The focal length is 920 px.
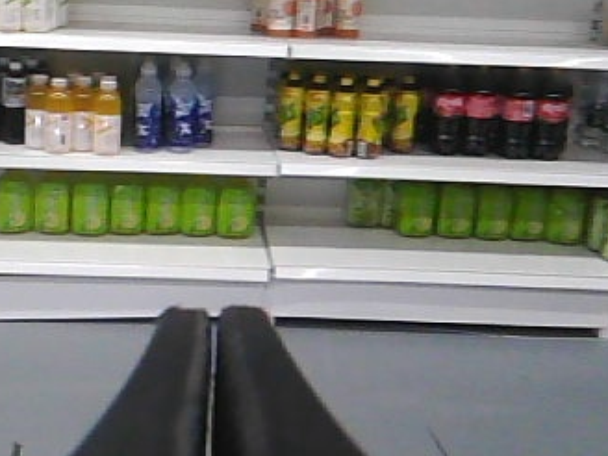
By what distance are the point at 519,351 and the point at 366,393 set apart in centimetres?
47.8

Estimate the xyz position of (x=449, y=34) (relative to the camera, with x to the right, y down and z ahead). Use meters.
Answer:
(0.400, -0.536, 2.556)

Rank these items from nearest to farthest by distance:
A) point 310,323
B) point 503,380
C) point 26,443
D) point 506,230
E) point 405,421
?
point 26,443 → point 405,421 → point 503,380 → point 310,323 → point 506,230

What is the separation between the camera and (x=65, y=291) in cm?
225.1

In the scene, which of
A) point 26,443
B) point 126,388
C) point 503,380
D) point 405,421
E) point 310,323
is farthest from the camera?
point 310,323

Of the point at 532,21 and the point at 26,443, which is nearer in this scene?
the point at 26,443

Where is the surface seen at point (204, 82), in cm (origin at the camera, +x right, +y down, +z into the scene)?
(-25.6, -37.5, 233.8)

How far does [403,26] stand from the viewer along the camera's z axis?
2530mm

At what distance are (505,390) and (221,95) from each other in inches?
41.69

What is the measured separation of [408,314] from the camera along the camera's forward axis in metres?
2.402

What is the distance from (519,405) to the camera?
212.2 centimetres

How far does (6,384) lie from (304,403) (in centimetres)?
201.7

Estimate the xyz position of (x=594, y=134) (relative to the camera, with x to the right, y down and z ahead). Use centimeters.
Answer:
(80.2, -26.5, 265.2)

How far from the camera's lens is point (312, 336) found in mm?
2333

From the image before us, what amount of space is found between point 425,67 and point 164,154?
75.7cm

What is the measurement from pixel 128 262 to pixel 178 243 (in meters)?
0.183

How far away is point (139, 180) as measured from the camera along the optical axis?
240.1 cm

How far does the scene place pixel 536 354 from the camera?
236.3 centimetres

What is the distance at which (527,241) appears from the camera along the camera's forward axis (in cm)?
264.2

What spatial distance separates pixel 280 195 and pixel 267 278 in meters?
0.398

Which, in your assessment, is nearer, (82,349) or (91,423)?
(91,423)

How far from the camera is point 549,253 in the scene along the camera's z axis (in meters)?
2.585

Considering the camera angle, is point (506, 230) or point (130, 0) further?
point (506, 230)
